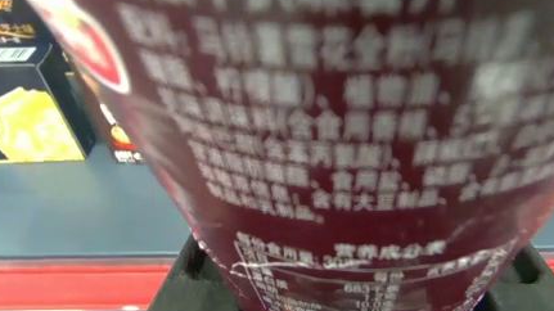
What's the camera's distance to the point at column 285, row 159?
1) 3.8 cm
2) 1.2 cm
3) 2.1 cm
1) 3.8 cm

Based on this photo, what's the distance between the point at column 414, row 103 and the point at column 90, row 195?
1) 25.3 cm
2) 38.7 cm
2) 38.7 cm

If you stretched a string from the point at column 81, row 140 straight to the point at column 285, row 159, how long would it be?
1) 24.6 cm
2) 66.2 cm
3) 15.0 cm
4) 40.3 cm
4) 40.3 cm

Distance from camera to the point at column 81, row 140: does it exceed 20 cm?
1) Yes
2) No
1) Yes

Can you tell me which is farther away, the point at column 414, row 103 or the point at column 4, row 203?
1) the point at column 414, row 103
2) the point at column 4, row 203
2) the point at column 4, row 203

